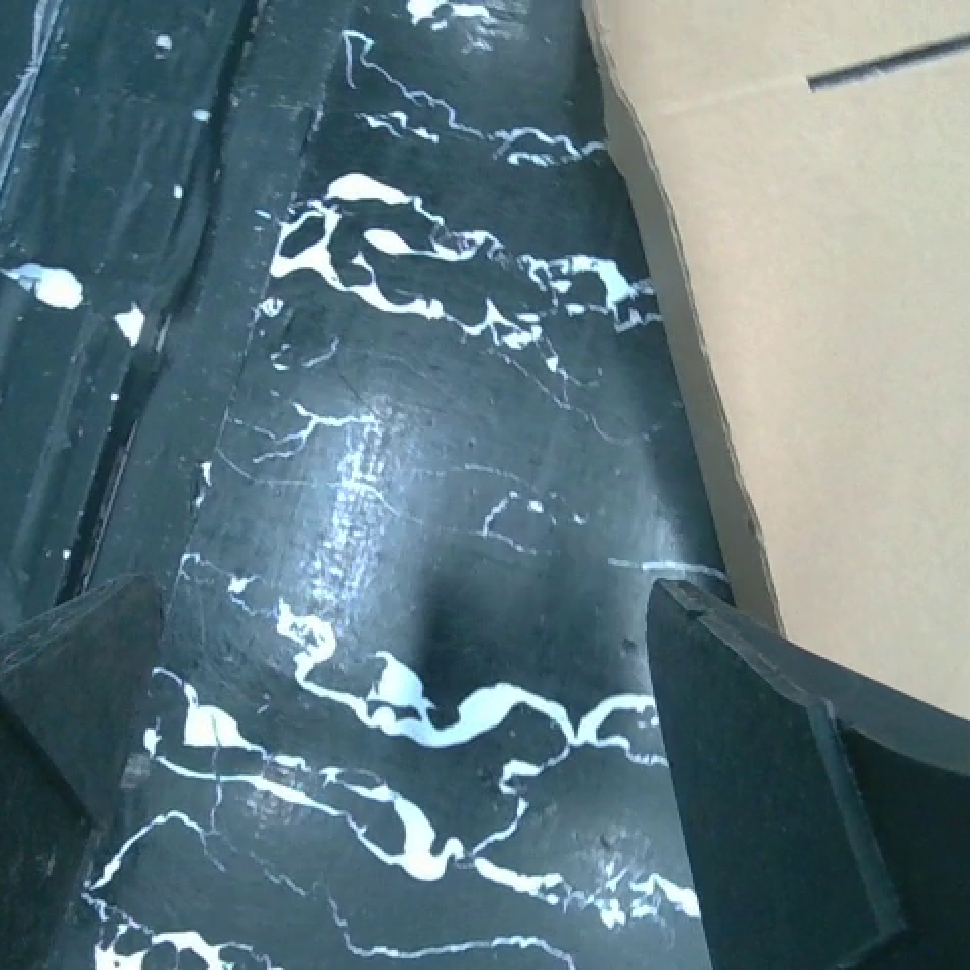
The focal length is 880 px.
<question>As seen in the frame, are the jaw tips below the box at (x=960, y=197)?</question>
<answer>yes</answer>
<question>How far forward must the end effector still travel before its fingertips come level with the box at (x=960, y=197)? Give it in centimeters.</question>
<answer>15.0 cm</answer>
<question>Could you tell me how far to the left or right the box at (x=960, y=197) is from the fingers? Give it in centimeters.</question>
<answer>right by 16.5 cm</answer>
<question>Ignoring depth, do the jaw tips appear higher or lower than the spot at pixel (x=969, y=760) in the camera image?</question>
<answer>higher</answer>
